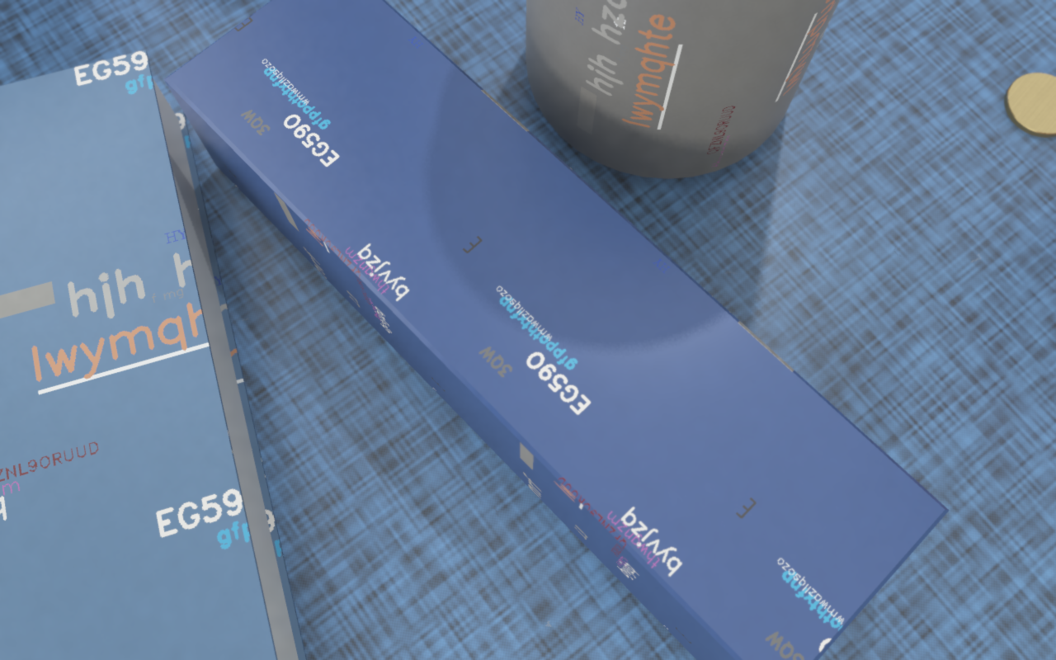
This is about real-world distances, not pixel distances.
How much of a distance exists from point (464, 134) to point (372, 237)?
29mm

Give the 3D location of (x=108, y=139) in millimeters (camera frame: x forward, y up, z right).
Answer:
(211, 42, -92)

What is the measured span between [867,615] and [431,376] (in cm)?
10.6

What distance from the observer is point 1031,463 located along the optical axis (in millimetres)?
215

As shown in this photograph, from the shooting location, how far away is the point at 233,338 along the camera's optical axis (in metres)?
0.223

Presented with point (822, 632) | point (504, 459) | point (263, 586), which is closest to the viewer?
point (822, 632)

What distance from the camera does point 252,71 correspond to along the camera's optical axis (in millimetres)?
203

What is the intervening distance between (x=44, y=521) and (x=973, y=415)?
19.8 centimetres

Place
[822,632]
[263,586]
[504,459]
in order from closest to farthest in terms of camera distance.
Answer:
[822,632]
[263,586]
[504,459]

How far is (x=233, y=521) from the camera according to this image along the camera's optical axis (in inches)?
7.21

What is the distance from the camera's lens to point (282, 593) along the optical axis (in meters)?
0.203

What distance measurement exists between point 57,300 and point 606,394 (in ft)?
0.377

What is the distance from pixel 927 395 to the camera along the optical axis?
0.221 metres

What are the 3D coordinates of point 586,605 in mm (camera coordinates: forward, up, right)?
(204, -59, 13)

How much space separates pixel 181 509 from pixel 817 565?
119 mm

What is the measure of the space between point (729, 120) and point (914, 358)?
0.233ft

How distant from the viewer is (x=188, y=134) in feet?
0.791

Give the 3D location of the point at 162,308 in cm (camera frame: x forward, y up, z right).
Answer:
(19.8, 0.5, -7.6)

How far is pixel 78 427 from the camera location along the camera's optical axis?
18.9 centimetres

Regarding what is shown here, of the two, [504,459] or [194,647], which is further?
[504,459]

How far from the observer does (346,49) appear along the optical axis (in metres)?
0.205

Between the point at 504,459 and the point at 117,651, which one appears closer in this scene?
the point at 117,651
